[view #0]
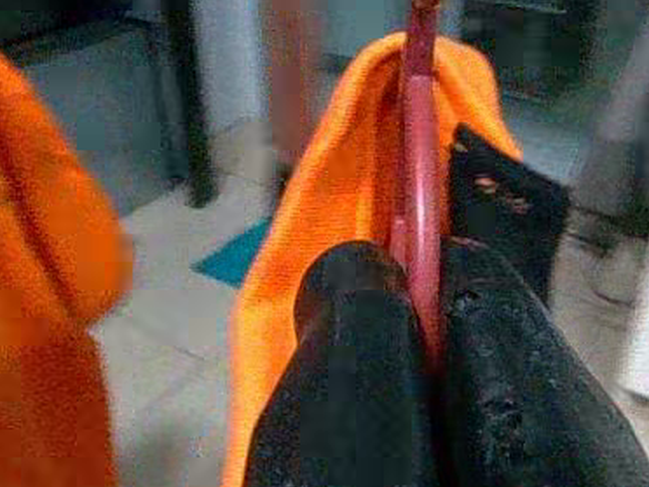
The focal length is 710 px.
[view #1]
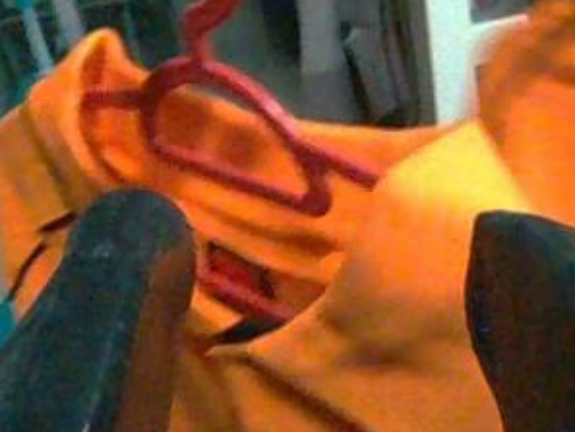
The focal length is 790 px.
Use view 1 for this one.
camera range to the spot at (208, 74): 222 millimeters.
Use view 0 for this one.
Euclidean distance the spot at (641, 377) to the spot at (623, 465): 1131 millimeters.
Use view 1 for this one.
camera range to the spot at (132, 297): 74 millimeters.
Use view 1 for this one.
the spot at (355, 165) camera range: 207 millimeters.
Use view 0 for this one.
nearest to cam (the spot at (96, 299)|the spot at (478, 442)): The spot at (478, 442).
